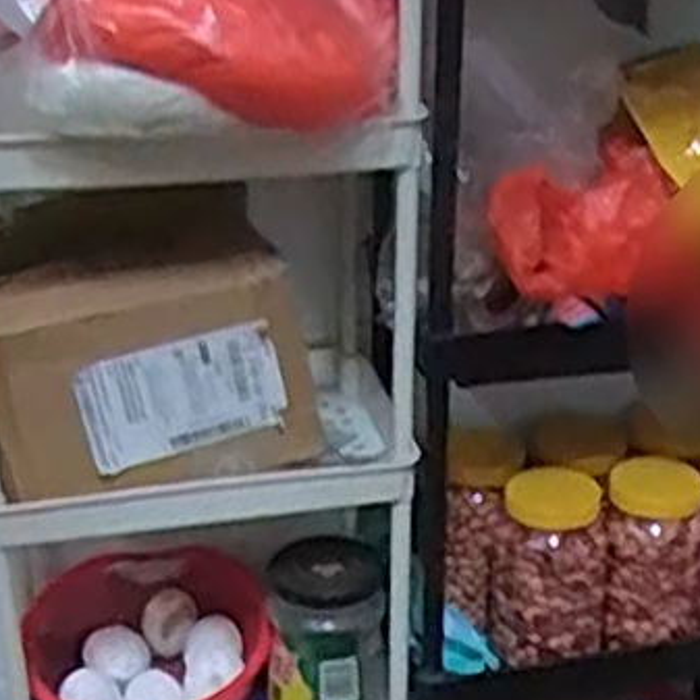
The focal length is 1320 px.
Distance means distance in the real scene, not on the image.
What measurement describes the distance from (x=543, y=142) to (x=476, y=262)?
8.7 cm

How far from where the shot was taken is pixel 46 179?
2.478 feet

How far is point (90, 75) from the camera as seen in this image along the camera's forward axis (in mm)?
699

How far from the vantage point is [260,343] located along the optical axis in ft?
2.73

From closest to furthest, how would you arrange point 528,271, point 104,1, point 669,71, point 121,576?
point 104,1
point 528,271
point 669,71
point 121,576

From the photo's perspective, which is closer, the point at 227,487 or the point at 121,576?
the point at 227,487

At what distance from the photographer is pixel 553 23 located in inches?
31.12

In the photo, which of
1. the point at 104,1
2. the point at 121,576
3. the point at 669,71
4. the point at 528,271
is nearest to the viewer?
the point at 104,1

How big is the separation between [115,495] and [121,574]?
0.815ft

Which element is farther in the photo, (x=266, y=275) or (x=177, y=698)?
(x=177, y=698)

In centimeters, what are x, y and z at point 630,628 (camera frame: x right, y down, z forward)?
(21.1, 20.9, 97.8)

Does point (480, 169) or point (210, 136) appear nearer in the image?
point (210, 136)

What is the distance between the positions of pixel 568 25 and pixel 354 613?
0.42 meters

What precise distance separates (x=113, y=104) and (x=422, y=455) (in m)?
0.31

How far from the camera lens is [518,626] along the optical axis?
970 mm

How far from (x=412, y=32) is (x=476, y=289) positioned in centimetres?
17.5

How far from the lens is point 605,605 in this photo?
0.96m

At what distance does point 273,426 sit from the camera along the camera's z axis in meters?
0.87

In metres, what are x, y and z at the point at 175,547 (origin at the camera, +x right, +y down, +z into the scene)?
(-0.141, 0.160, 1.071)

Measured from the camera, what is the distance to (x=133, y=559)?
106.3cm

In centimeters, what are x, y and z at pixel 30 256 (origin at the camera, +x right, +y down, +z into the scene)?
(-20.2, -5.9, 84.8)

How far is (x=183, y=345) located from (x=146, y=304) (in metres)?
0.03

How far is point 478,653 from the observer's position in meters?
0.99
